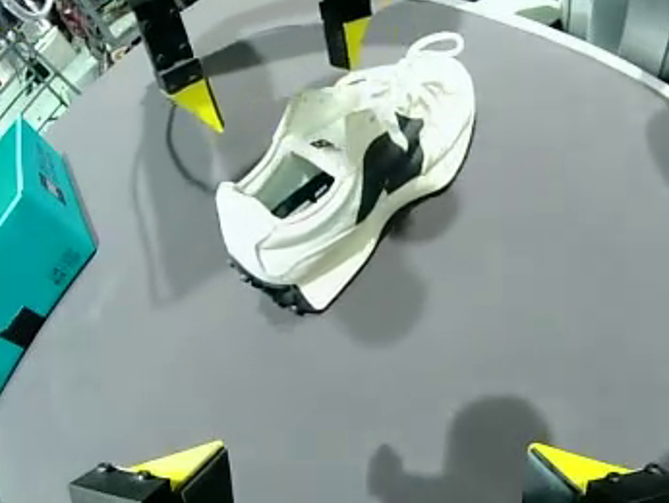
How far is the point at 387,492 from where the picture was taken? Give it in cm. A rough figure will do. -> roughly 25 centimetres
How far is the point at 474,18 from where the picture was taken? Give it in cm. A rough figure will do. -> roughly 51 centimetres
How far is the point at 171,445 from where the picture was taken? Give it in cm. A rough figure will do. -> roughly 32 centimetres
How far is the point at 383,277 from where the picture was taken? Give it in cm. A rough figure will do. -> roughly 33 centimetres
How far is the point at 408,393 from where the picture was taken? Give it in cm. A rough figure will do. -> roughly 28 centimetres
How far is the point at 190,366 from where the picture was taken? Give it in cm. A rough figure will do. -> roughly 35 centimetres
